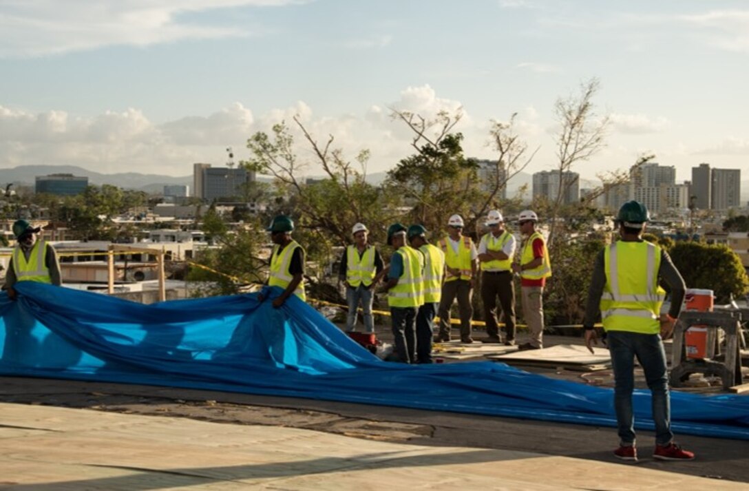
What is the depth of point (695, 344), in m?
12.836
